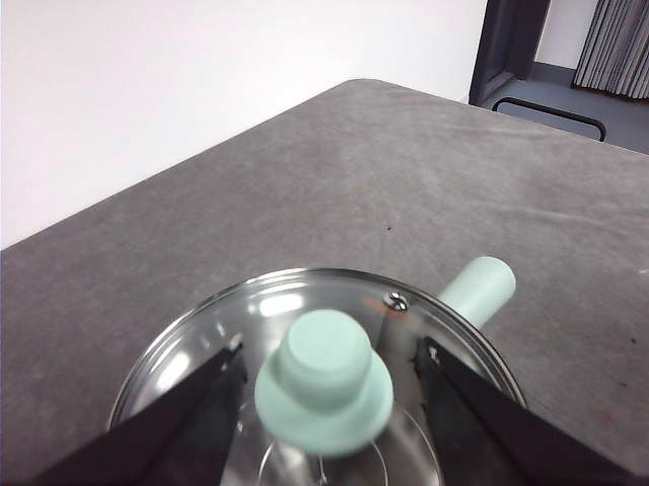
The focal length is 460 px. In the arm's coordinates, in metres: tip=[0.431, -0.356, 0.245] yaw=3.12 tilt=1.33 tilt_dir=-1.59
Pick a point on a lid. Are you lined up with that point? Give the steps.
Lid: pixel (322, 380)
Where the gripper would land if lowered vertically: (340, 452)
Error right in the image: about -0.004 m
Error up in the image: about 0.013 m
Image right, in the arm's axes = (cos(yaw), sin(yaw)) = (cos(3.12), sin(3.12)) = (-1.000, 0.022)
Image up, in the arm's axes = (-sin(yaw), cos(yaw)) = (-0.022, -1.000)
Move = error right * image right + error up * image up = -0.004 * (-1.000, 0.022) + 0.013 * (-0.022, -1.000) = (0.004, -0.013) m
New position = tip + move = (0.431, -0.356) + (0.004, -0.013) = (0.435, -0.369) m
Length of the move = sqrt(0.004^2 + (-0.013)^2) = 0.014 m
Lined up (within 0.02 m)? 0.014 < 0.02, so yes
